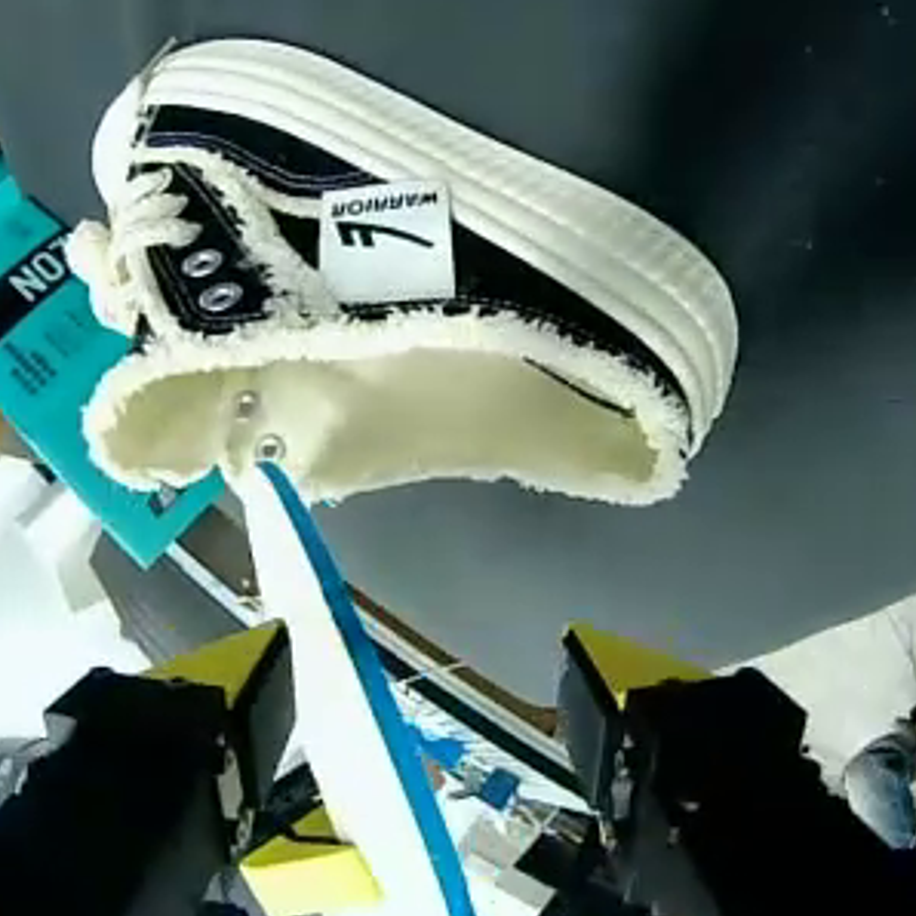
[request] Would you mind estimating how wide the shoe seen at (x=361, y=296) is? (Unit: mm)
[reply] 117
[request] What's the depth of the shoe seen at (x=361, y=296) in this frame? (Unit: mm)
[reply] 156
